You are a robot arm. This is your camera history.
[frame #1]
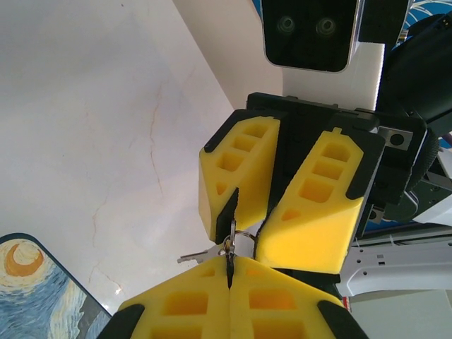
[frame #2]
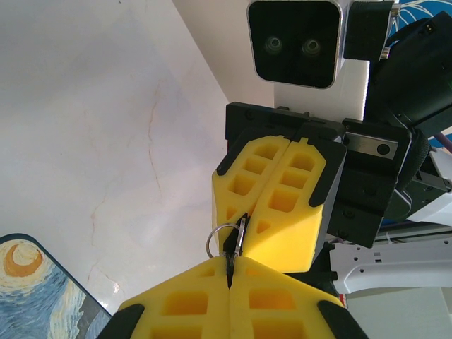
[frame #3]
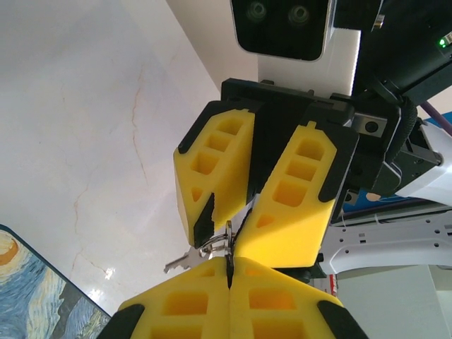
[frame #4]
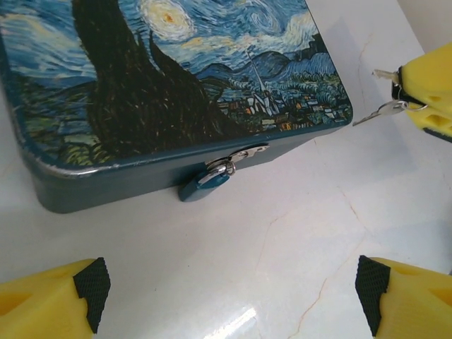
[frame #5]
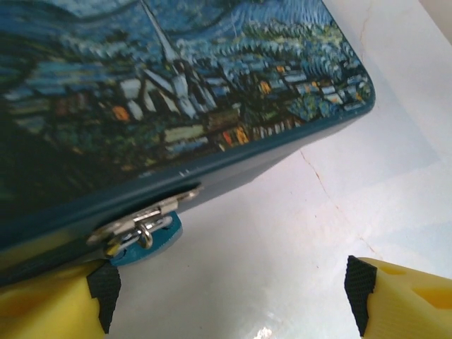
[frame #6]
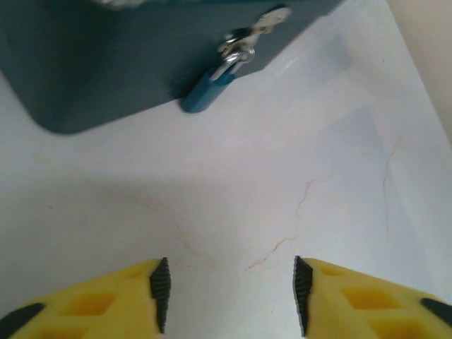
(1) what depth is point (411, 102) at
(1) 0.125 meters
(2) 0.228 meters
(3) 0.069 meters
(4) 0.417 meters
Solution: 4
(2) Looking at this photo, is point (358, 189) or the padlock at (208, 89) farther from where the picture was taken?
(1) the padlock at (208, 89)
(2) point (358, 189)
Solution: 2
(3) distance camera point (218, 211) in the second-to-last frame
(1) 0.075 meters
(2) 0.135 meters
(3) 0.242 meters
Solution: 2
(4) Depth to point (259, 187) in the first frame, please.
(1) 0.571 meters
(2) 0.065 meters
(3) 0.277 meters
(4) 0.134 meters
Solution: 4
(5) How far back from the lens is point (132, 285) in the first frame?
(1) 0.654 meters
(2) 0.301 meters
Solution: 2
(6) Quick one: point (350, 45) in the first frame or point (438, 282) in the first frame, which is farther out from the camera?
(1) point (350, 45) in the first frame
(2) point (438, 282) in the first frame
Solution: 2
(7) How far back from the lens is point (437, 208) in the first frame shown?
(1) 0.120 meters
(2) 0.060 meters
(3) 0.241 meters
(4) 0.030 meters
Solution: 3
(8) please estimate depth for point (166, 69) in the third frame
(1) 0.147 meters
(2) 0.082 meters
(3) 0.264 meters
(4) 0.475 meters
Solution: 4
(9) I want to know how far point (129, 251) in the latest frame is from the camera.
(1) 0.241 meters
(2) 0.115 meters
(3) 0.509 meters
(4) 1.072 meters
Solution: 2
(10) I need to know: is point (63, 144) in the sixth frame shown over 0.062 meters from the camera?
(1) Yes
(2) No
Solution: 1
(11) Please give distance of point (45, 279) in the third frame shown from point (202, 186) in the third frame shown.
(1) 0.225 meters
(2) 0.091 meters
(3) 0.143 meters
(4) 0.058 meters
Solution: 3
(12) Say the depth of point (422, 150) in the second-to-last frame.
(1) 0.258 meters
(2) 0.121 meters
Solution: 1
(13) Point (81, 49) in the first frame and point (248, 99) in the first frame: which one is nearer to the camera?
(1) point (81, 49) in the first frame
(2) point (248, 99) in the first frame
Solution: 2
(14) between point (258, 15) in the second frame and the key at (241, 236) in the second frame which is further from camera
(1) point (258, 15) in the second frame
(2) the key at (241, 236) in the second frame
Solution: 1
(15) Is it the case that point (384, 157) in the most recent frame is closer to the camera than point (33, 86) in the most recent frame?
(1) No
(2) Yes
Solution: 1
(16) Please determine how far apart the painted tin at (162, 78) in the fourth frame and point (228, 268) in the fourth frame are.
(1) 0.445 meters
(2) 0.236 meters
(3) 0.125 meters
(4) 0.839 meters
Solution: 3
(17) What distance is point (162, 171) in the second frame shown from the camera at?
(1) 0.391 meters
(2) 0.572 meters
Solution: 1
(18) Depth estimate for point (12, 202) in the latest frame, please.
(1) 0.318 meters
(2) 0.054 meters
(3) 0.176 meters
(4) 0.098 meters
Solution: 4
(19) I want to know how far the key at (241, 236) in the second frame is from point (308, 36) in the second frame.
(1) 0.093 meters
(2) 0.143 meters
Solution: 1
